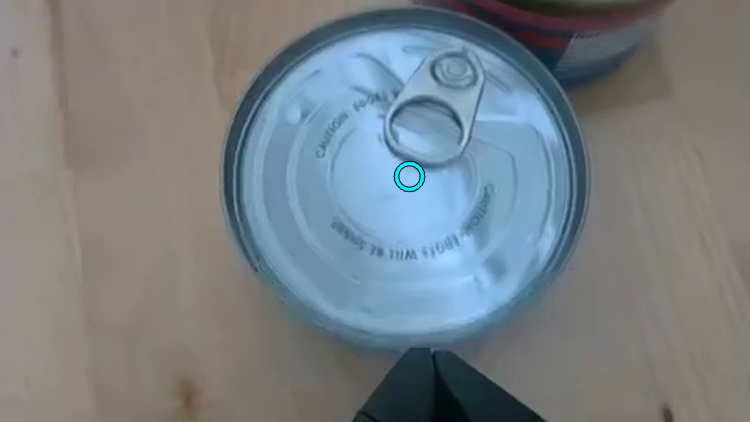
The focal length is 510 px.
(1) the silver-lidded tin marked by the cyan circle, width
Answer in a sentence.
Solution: The silver-lidded tin marked by the cyan circle is roughly 8.4 centimeters across.
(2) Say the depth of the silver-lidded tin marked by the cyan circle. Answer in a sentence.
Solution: From the lens, the silver-lidded tin marked by the cyan circle is about 12.3 centimeters away.
